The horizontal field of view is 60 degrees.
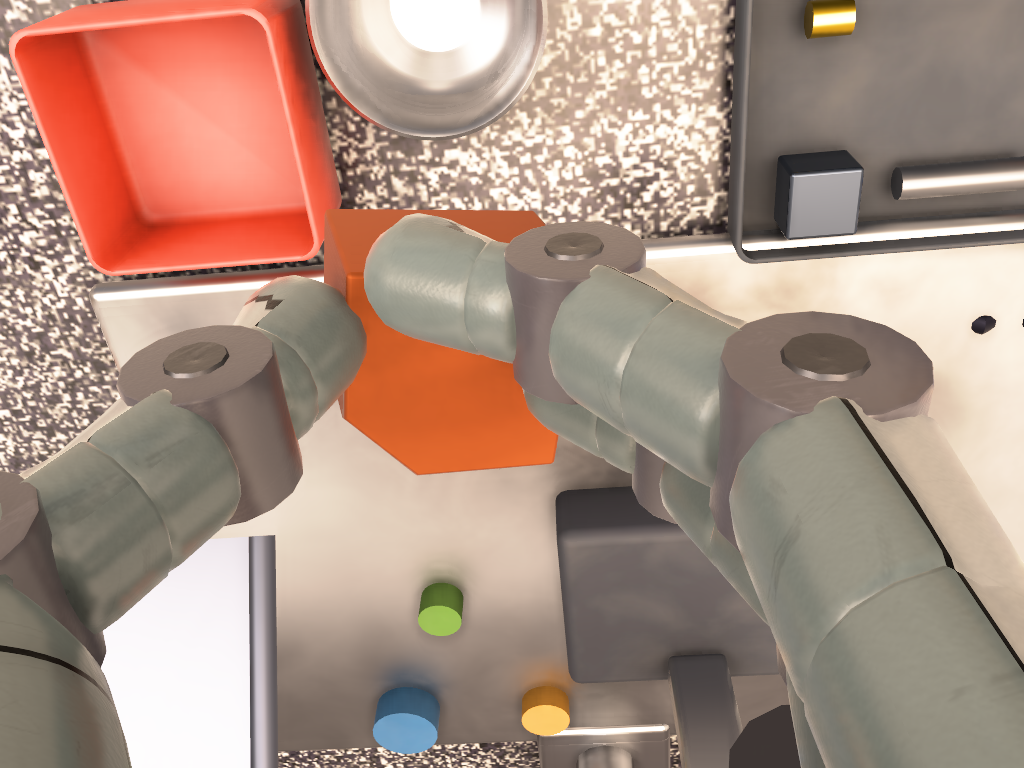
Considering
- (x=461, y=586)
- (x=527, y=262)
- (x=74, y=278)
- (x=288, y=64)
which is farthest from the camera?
(x=461, y=586)

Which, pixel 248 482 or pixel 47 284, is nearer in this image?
pixel 248 482

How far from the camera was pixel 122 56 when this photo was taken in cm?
41.6

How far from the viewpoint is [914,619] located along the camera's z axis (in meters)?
0.052

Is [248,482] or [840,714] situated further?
[248,482]

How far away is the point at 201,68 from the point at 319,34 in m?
0.082

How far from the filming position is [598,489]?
53.1cm

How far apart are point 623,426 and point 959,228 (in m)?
0.414

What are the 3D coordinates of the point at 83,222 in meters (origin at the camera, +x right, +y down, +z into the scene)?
(-0.196, -0.074, 0.404)

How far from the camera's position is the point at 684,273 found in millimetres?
455

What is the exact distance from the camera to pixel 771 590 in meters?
0.065

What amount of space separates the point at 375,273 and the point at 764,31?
356 mm

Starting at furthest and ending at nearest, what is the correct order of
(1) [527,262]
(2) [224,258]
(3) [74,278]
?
(3) [74,278]
(2) [224,258]
(1) [527,262]

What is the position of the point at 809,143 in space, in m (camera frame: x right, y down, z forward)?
(0.145, -0.117, 0.432)

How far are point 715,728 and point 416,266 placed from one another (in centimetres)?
46.4

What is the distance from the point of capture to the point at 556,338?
0.094 meters

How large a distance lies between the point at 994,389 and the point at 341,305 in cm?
46.7

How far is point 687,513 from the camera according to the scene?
4.19 inches

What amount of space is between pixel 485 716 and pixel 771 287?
15.10 inches

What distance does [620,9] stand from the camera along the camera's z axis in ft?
1.324

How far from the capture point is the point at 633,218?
458mm

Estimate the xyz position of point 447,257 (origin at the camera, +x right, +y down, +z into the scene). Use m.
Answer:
(-0.008, -0.015, 0.105)

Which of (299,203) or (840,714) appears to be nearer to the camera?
(840,714)
